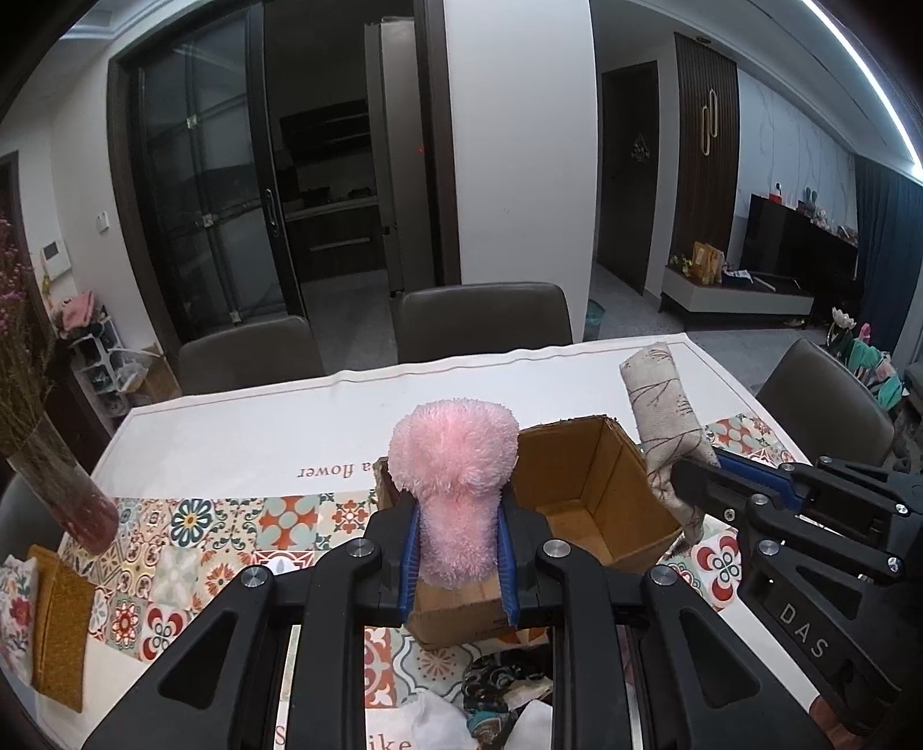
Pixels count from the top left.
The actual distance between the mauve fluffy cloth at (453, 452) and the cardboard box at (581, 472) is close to 34.1 cm.
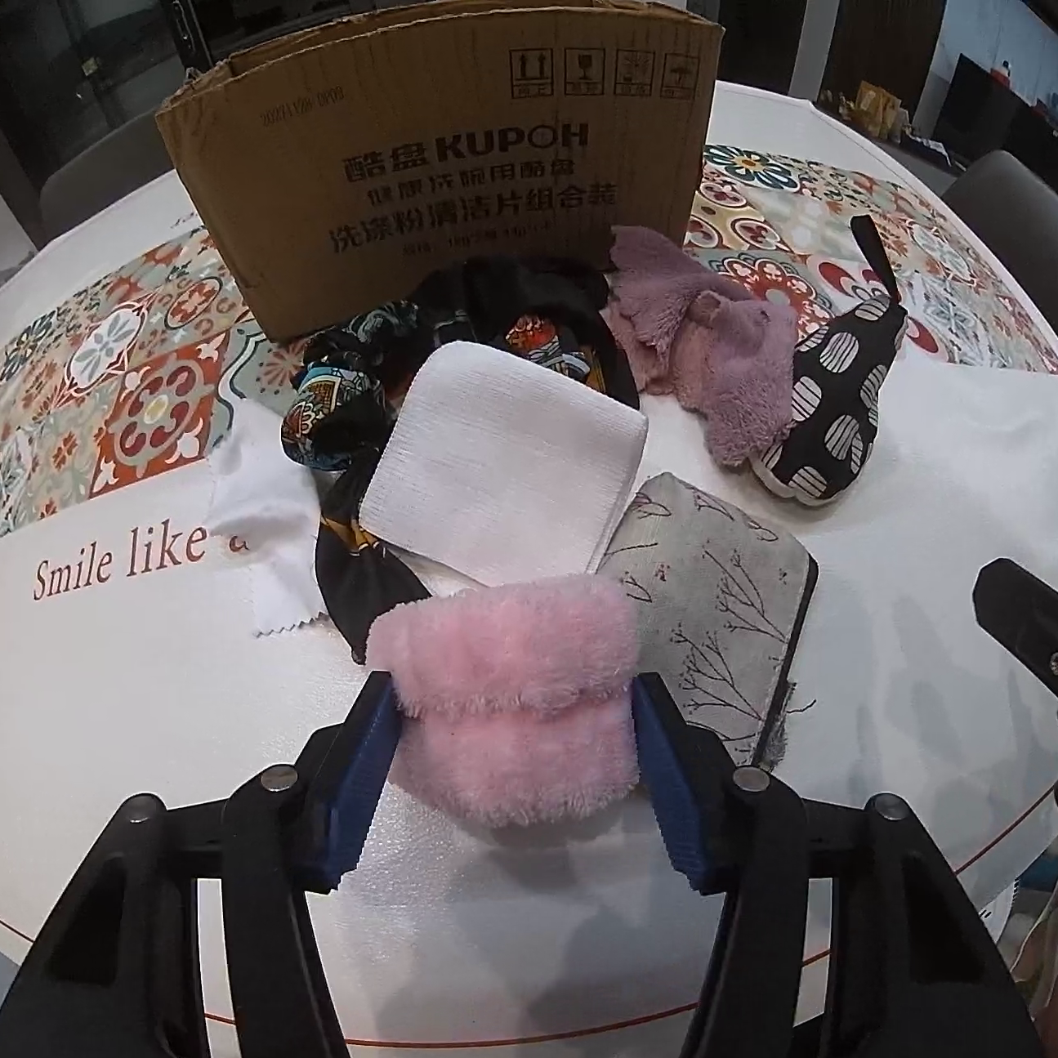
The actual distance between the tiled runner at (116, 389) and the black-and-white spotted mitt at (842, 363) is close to 40.1 cm.
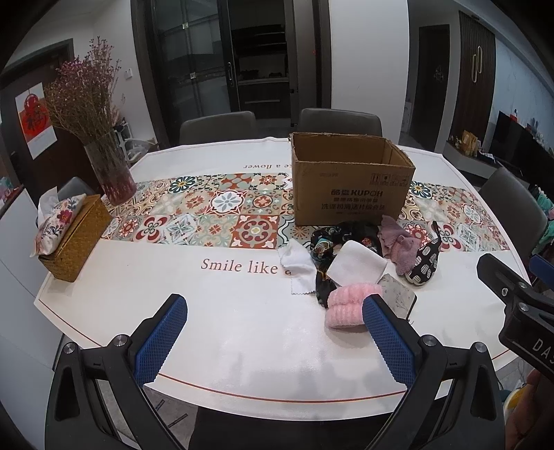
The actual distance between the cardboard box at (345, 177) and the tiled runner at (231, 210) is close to 28.0 cm.
